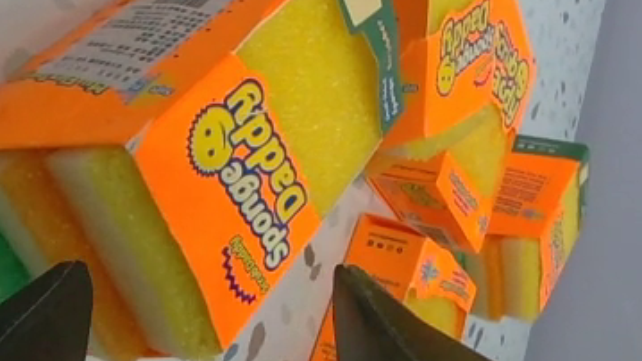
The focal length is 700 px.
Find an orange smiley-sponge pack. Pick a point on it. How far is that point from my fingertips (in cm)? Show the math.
Where the fingertips would meet: pixel (208, 276), depth ≈ 14.8 cm
Orange smiley-sponge pack: pixel (202, 120), depth ≈ 16.2 cm
Forward = object depth − fingertip depth = 16.2 − 14.8 = 1.4 cm
Right of the fingertips ≈ -0.2 cm
Down from the fingertips ≈ -3.4 cm
Straight-line distance = √(forward² + right² + down²) = √(1.4² + (-0.2)² + (-3.4)²) = 3.7 cm
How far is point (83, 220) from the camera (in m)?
0.160
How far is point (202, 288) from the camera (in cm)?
17.1
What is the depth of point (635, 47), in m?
0.775
